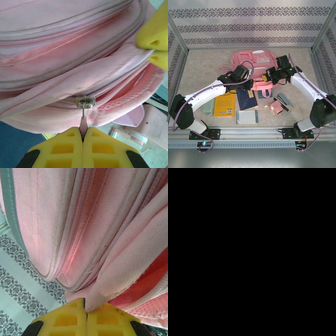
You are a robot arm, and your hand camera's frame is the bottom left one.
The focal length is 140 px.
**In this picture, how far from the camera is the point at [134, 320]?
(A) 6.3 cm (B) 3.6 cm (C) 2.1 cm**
(A)

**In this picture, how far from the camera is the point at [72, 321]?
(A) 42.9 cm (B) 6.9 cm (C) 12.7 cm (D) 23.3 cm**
(B)

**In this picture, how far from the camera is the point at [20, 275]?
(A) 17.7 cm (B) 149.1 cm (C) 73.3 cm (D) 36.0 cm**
(C)

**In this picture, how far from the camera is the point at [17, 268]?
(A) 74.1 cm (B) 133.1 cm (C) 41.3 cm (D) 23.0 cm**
(A)

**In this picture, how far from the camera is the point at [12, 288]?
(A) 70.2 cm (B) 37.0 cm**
(A)

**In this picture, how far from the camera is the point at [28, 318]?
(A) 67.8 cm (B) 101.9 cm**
(A)

